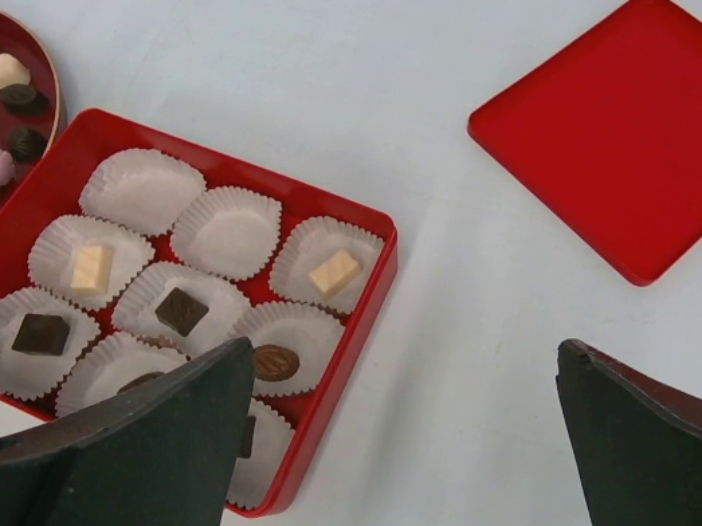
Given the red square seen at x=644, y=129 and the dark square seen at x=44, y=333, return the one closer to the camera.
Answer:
The dark square
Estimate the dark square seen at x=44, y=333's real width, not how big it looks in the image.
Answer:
3.4 cm
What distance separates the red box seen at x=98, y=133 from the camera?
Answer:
38.3 cm
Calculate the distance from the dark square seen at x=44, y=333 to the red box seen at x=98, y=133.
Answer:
14.9 cm
